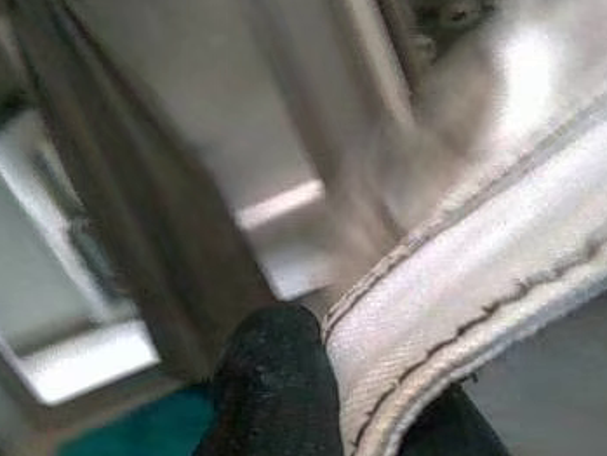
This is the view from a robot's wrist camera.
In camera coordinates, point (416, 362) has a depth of 6.8 cm.
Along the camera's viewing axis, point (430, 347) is 6.9 cm out.
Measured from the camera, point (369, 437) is 6.5 cm away.
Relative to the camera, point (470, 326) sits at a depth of 6.9 cm.
